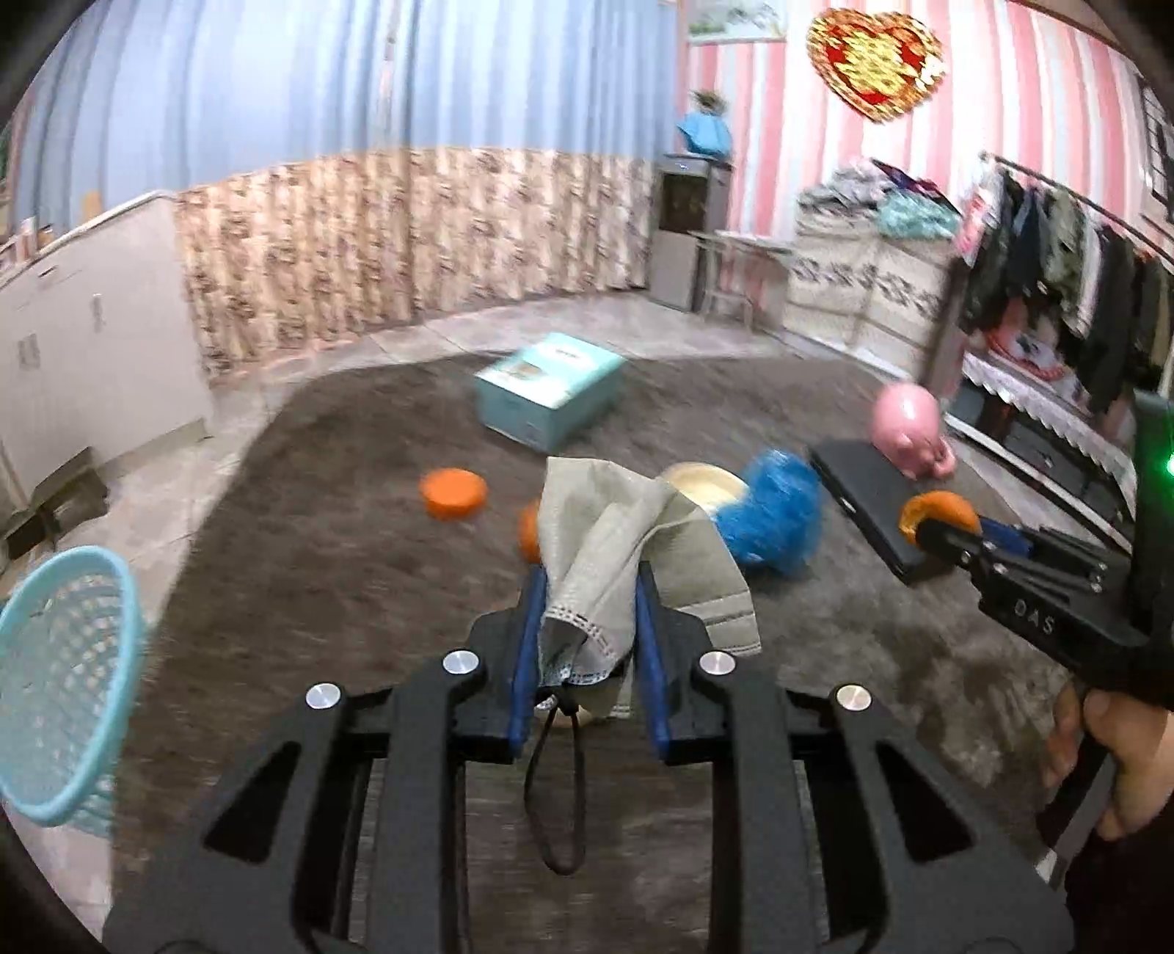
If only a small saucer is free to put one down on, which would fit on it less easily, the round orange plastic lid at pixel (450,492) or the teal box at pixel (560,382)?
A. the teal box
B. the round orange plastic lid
A.

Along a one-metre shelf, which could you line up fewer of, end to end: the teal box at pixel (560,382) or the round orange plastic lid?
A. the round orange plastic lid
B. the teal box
B.

